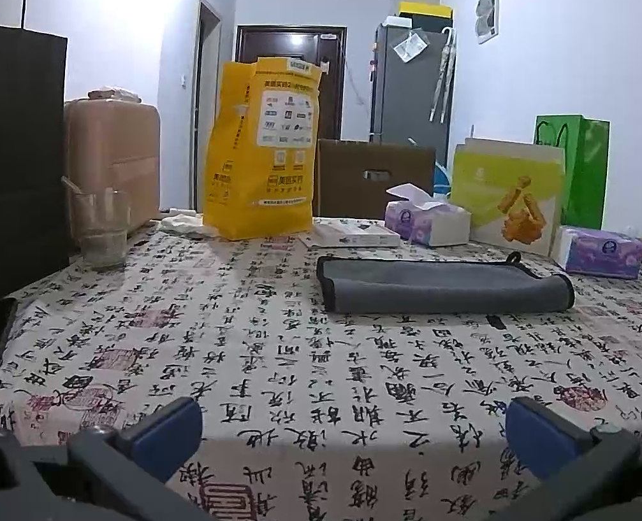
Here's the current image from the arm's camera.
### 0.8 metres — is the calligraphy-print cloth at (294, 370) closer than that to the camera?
yes

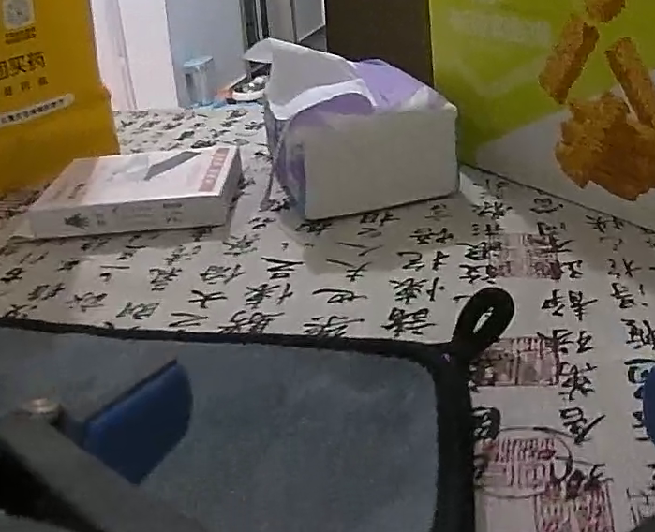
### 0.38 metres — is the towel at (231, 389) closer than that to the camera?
yes

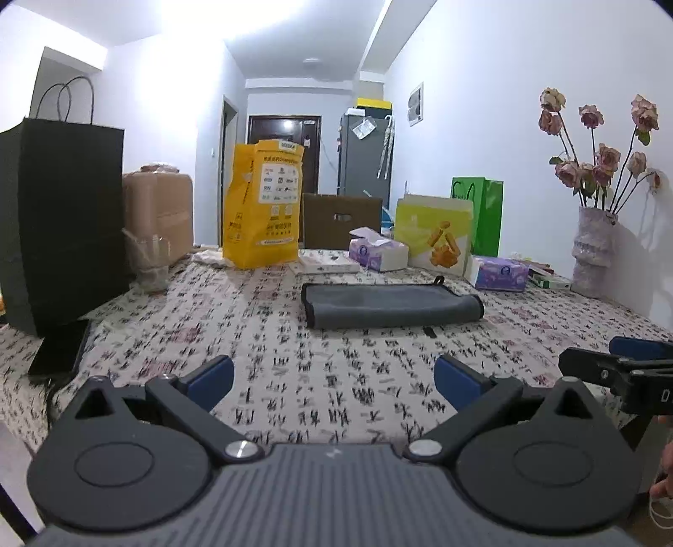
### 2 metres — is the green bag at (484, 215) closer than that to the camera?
yes

